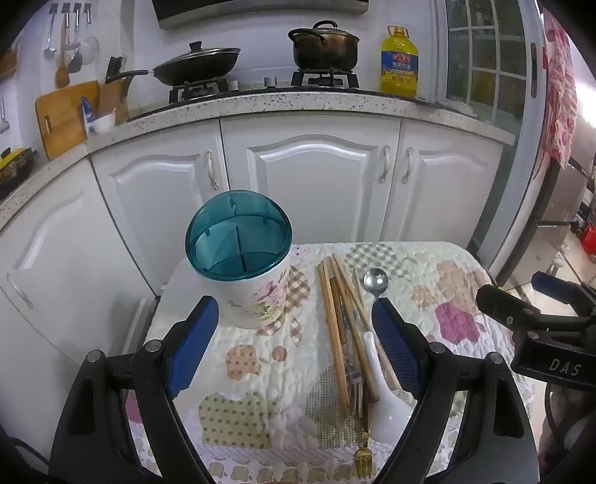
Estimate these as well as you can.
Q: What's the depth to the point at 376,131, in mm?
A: Approximately 491mm
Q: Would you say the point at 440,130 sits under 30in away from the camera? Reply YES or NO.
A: YES
